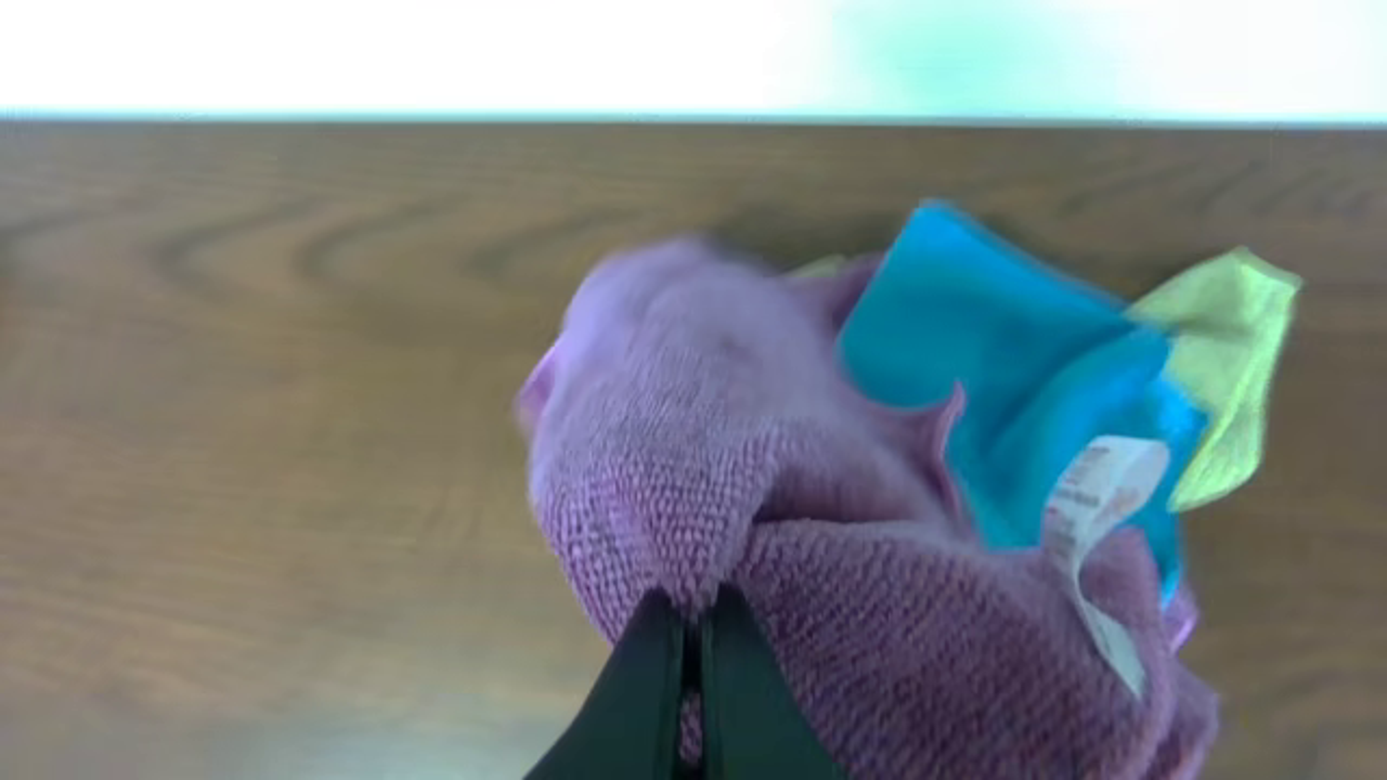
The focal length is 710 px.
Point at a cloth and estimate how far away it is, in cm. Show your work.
Pixel: (1225, 304)
Endpoints: (1206, 263), (1251, 472)
Apparent size = sqrt((1251 - 1206)^2 + (472 - 263)^2) = 214 px
Actual size ≈ 11.3 cm
Depth = focal length * actual size / apparent size = 710 * 11.3 / 214 = 37.5 cm
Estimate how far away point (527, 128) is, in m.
0.445
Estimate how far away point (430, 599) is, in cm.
35.1
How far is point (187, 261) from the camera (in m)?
0.427
